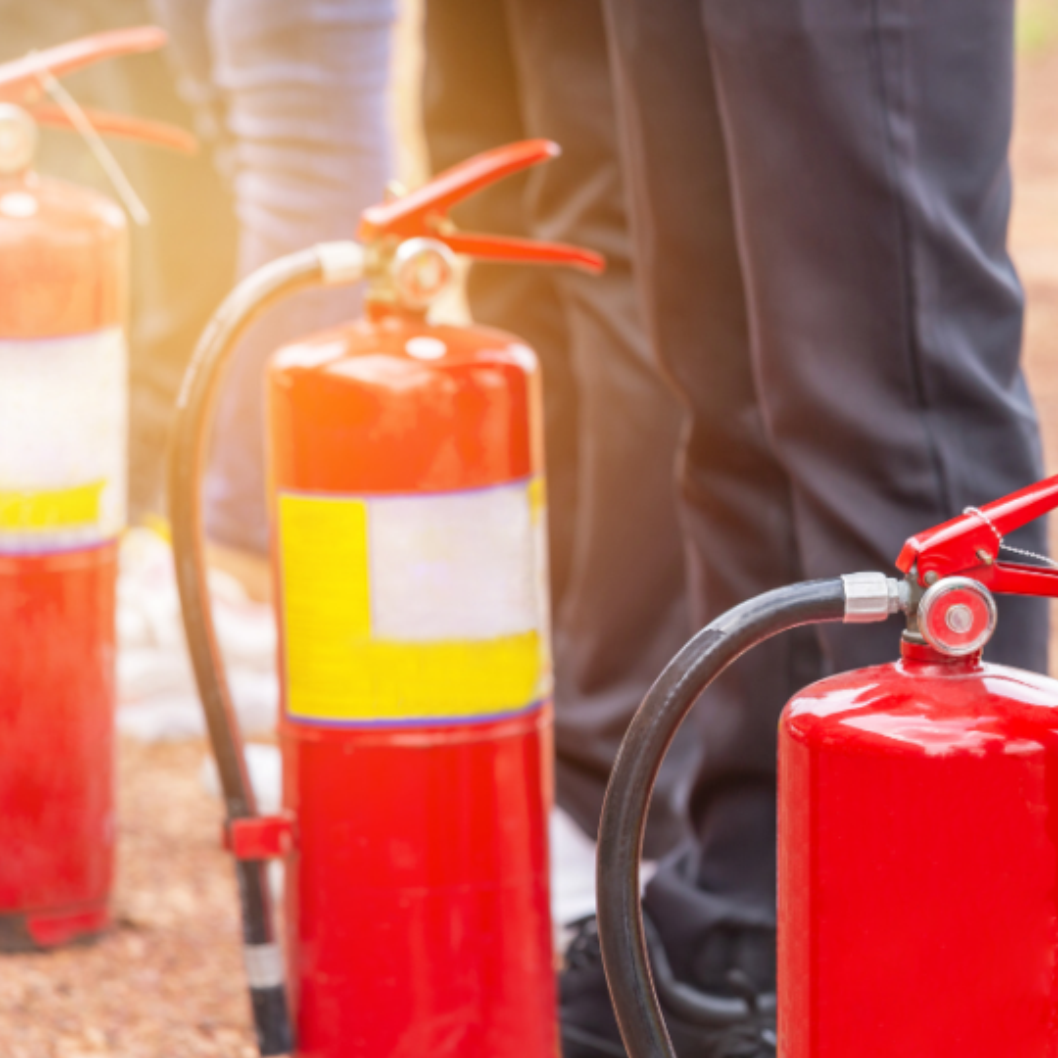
> Depth to the black rubber hose at pixel <196, 608>, please.
2.2 m
> Estimate how far from the lens the red fire extinguisher at pixel <396, 686> is.
2.1 m
